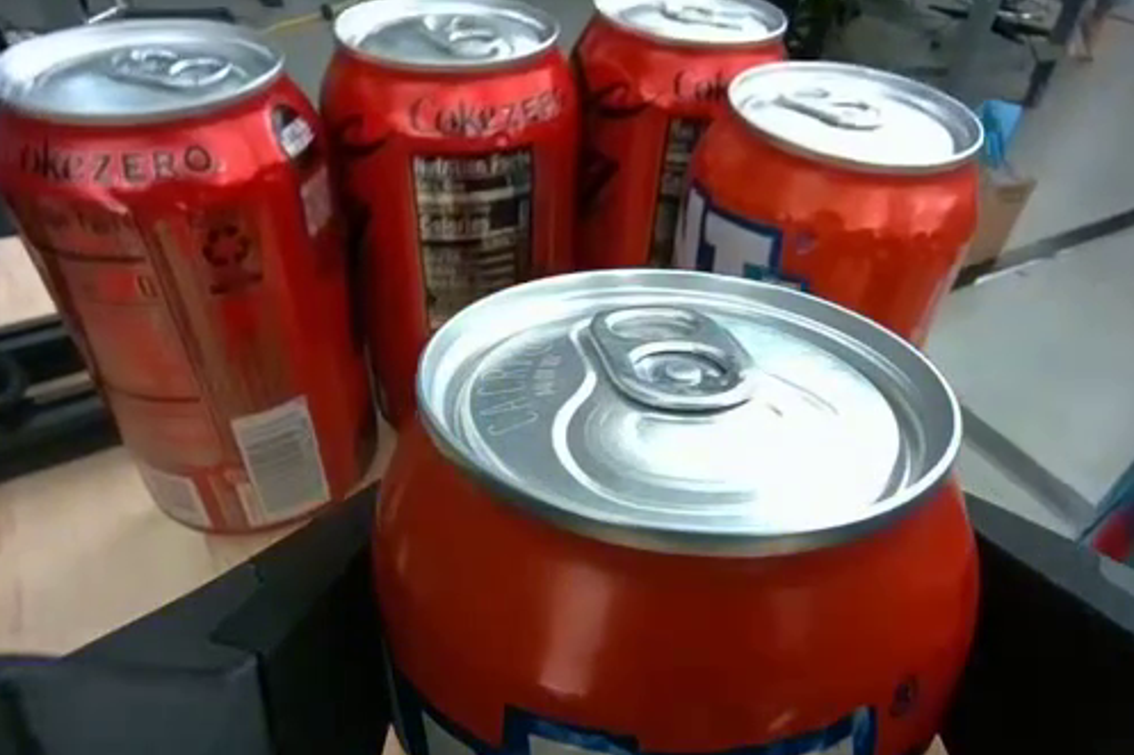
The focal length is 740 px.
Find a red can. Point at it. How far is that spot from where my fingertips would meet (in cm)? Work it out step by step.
Where the fingertips would meet: pixel (666, 503), depth ~ 10.9 cm
Red can: pixel (681, 498), depth ~ 6.4 cm
Forward = object depth - fingertip depth = 6.4 - 10.9 = -4.5 cm
Right of the fingertips ~ -0.3 cm
Down from the fingertips ~ -0.8 cm
Total distance = sqrt(forward**2 + right**2 + down**2) = sqrt((-4.5)**2 + (-0.3)**2 + (-0.8)**2) = 4.6 cm
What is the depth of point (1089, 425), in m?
1.539
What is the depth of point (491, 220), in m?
0.181
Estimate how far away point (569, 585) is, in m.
0.062
